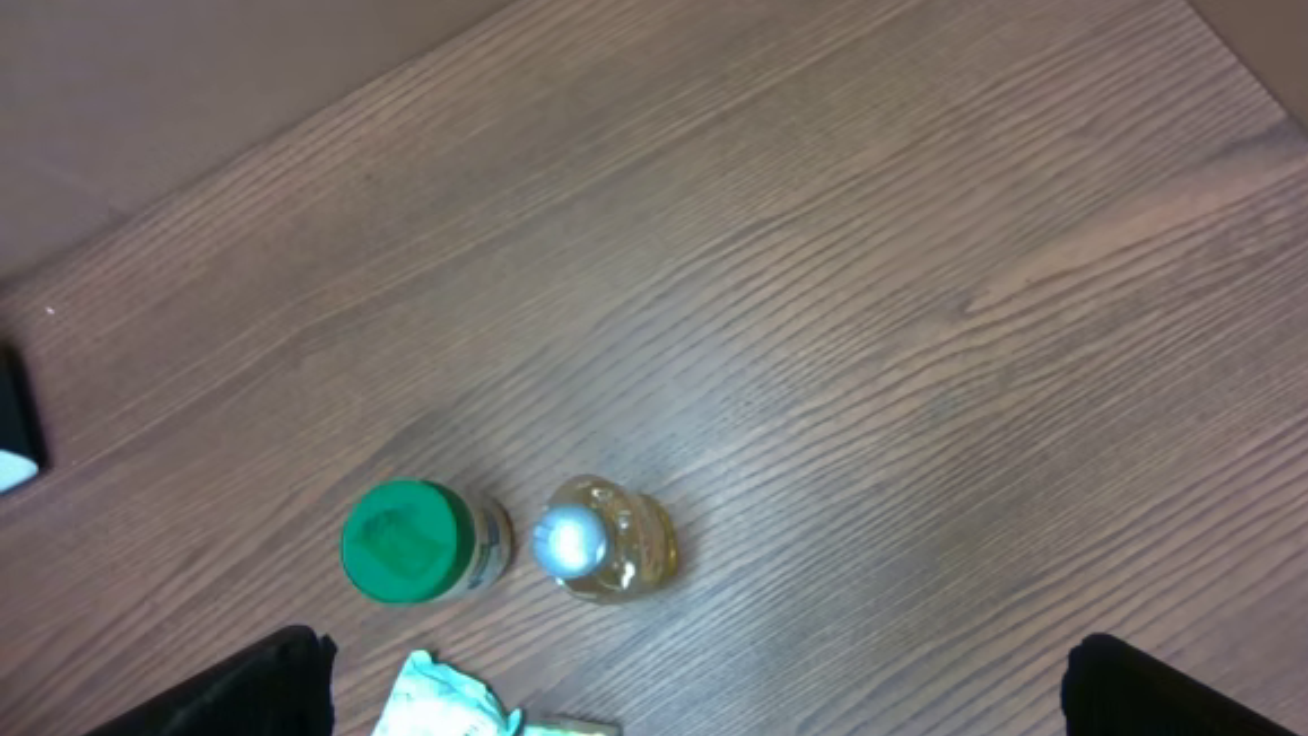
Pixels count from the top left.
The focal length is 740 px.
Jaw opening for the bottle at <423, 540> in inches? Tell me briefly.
Looks like 2.4 inches.
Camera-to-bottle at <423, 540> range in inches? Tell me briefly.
It's 15.2 inches away.
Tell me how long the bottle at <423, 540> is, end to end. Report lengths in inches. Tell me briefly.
Somewhere around 3.8 inches.
